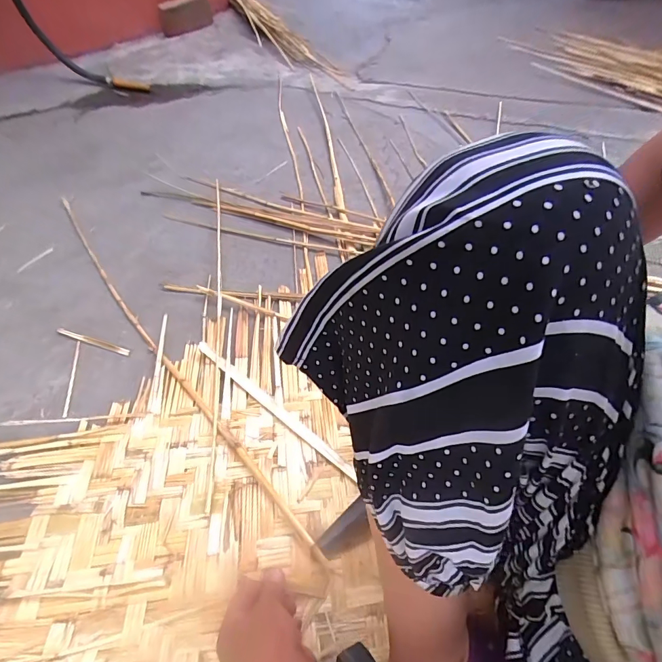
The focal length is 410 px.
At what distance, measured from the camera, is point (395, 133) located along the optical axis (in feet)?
4.006

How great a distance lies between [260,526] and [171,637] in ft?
0.443

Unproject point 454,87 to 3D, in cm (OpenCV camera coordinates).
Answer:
(43.8, -86.5, 144.2)

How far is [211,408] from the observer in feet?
1.980

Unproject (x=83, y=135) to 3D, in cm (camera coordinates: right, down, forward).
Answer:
(-70.4, -55.4, 115.5)

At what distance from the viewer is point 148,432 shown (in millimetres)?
586

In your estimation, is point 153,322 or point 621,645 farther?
point 153,322

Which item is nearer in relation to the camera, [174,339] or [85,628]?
[85,628]

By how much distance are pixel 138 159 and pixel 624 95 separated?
1.497 m

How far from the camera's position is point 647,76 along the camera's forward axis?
52.75 inches

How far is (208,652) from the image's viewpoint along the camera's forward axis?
41.8 cm

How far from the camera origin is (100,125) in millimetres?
1142

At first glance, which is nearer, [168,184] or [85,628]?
[85,628]

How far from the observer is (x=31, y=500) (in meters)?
0.521

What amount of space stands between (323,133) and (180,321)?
32.45 inches

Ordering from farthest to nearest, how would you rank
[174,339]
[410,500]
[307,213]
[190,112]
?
[190,112] > [307,213] > [174,339] > [410,500]

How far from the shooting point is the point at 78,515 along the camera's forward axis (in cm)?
50.9

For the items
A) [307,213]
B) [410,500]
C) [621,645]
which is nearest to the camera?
[410,500]

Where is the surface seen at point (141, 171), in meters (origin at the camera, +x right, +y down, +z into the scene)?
(-0.474, -0.400, 1.018)

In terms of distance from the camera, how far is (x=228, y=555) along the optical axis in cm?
48.0

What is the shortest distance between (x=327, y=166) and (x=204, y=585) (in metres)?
0.973

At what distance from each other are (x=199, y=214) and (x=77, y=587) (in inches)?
29.44

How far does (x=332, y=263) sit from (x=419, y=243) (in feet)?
2.311
